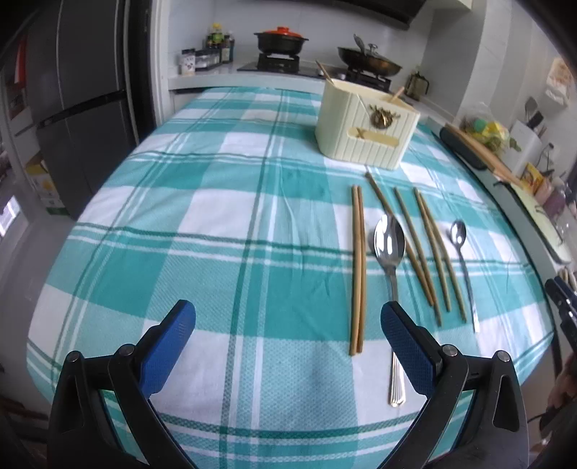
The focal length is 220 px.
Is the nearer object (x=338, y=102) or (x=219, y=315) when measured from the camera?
(x=219, y=315)

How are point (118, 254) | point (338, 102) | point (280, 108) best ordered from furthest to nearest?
point (280, 108) > point (338, 102) > point (118, 254)

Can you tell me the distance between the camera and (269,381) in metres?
0.14

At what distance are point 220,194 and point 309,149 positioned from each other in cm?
19.3

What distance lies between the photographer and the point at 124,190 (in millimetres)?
248

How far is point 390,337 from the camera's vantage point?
94mm

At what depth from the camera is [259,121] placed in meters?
0.44

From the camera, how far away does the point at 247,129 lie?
397 mm

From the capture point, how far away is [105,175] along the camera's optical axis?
2.599ft

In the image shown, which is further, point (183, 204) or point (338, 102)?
point (338, 102)

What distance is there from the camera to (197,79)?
1.952 feet

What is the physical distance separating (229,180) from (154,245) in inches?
5.21

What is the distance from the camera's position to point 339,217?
0.27 meters

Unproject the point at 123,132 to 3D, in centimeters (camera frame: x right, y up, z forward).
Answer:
(-66.5, 43.4, 64.8)

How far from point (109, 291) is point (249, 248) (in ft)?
0.49

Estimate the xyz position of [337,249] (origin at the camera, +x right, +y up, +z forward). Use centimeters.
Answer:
(5.4, -1.2, 23.1)

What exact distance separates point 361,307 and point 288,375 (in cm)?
8.9
